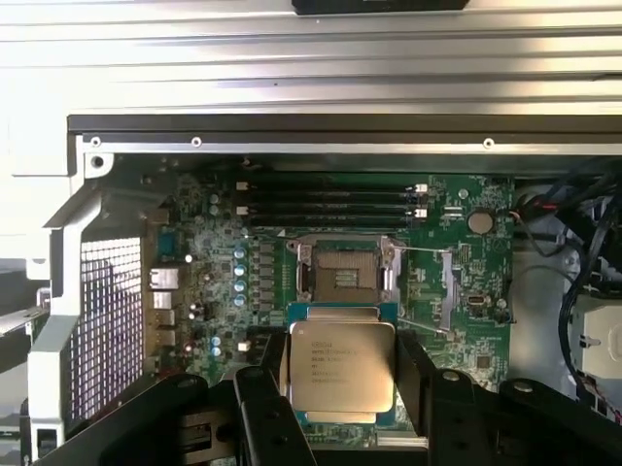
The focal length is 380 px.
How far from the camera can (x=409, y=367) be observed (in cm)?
12.4

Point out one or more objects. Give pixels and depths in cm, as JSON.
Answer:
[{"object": "cpu", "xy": [343, 366], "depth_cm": 14.0}, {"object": "green motherboard", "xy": [457, 291], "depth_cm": 33.3}]

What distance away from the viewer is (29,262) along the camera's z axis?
0.682 ft

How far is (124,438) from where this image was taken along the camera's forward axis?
78mm

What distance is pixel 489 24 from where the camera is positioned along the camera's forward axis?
33.8 cm

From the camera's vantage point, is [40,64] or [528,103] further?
[40,64]

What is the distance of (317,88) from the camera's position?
1.147ft

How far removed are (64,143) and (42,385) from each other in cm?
12.3

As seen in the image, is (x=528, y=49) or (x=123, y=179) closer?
(x=123, y=179)

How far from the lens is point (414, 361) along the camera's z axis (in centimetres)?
12.1

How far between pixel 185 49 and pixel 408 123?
27.1 cm

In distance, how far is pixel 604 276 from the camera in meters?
0.298

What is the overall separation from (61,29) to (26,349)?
30.7 cm

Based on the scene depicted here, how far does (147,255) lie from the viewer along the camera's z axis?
314 mm

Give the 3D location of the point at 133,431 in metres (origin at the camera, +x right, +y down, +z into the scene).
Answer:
(-0.037, 0.041, 0.080)

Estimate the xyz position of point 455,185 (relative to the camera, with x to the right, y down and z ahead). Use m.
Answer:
(0.125, -0.045, 0.329)

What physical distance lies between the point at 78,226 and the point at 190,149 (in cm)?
7.8

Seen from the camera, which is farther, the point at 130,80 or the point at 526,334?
the point at 130,80
